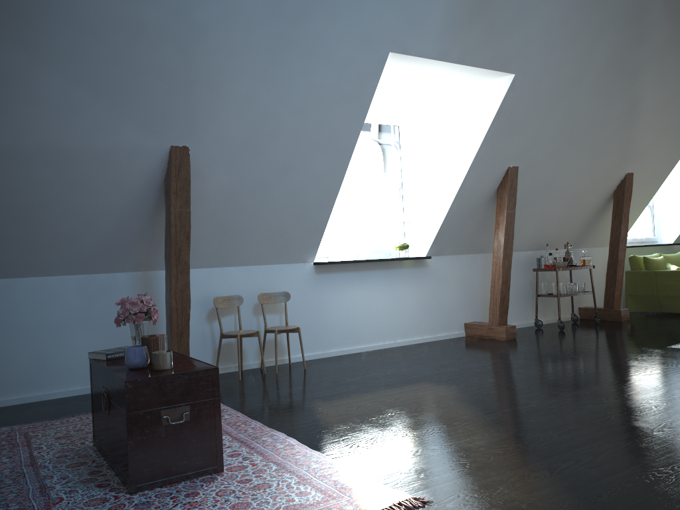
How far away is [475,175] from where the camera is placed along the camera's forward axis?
609 cm

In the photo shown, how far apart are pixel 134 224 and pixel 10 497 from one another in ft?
8.05

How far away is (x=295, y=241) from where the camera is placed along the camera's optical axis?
5.54 meters

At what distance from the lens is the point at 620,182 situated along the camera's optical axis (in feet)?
24.3

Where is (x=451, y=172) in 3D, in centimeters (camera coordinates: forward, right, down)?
(618, 118, -87)

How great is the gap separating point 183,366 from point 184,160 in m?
2.04

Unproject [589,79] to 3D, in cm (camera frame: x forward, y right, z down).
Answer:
(592, 251, -177)

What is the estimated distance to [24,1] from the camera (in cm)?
336

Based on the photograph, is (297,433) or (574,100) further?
(574,100)

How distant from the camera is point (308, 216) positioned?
5407 millimetres

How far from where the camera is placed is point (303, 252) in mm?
5680

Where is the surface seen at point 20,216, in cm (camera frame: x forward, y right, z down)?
(417, -226, -27)

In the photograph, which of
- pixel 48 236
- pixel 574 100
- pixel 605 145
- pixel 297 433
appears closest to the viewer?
pixel 297 433

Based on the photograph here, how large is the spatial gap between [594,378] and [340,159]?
268 cm

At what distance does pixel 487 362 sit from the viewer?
516 centimetres

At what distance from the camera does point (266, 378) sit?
496cm

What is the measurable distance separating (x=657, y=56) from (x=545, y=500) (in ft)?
18.2

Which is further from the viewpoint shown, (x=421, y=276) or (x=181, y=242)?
(x=421, y=276)

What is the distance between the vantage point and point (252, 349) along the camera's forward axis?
17.9 feet

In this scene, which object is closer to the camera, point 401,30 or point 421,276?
point 401,30

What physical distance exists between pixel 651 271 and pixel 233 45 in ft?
21.3

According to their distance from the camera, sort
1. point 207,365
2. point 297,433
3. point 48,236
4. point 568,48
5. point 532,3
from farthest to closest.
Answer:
point 568,48, point 532,3, point 48,236, point 297,433, point 207,365

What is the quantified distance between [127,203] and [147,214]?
198 mm
